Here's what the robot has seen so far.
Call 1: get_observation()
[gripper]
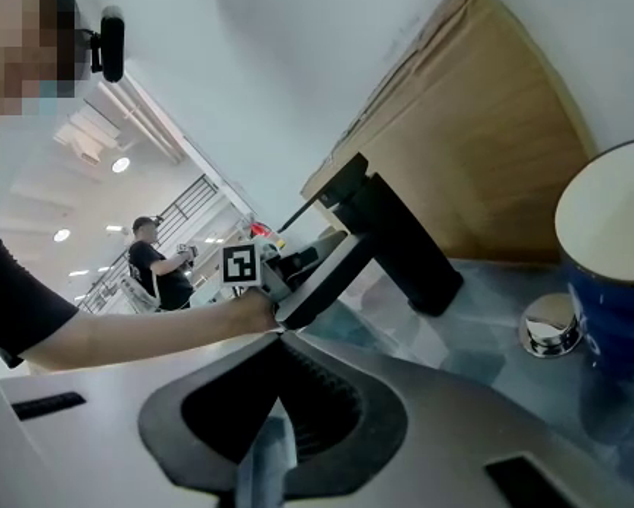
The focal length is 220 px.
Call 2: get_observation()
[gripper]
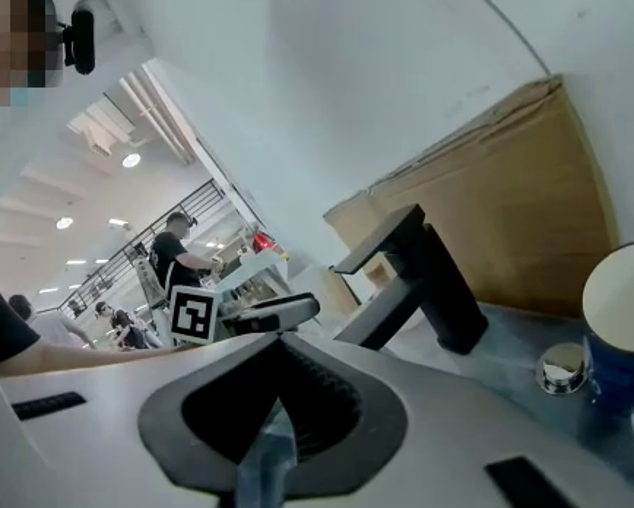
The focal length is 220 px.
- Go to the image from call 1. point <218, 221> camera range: 641.3 cm
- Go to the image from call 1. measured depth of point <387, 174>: 26.8 cm
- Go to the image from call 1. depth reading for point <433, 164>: 19.7 cm
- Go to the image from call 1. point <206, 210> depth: 633.9 cm
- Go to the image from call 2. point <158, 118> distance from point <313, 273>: 606.8 cm
